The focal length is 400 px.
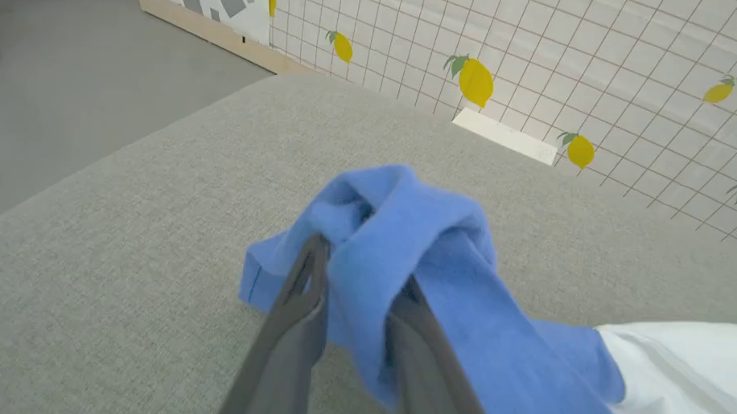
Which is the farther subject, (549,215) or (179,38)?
(179,38)

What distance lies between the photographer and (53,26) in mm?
1200

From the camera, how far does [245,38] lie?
116.3 centimetres

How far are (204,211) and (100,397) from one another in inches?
5.35

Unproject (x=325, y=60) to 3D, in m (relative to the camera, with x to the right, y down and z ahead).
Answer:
(-0.121, -0.397, 1.075)

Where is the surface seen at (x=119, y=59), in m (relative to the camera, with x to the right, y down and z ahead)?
(-0.750, -0.445, 1.131)

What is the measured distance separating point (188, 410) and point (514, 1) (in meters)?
0.868

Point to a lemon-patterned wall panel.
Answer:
[548,39]

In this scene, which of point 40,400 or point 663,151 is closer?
point 40,400

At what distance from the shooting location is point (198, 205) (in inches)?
11.18

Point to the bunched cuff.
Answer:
(403,216)

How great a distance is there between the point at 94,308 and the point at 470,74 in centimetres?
86.9

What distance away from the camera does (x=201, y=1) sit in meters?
1.157

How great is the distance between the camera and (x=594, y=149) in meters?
0.867

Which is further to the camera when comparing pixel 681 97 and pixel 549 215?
pixel 681 97

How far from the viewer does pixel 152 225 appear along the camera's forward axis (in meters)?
0.263

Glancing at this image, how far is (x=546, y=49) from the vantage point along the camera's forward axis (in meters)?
0.811

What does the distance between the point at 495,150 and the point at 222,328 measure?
307mm

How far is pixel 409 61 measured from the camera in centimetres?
96.0
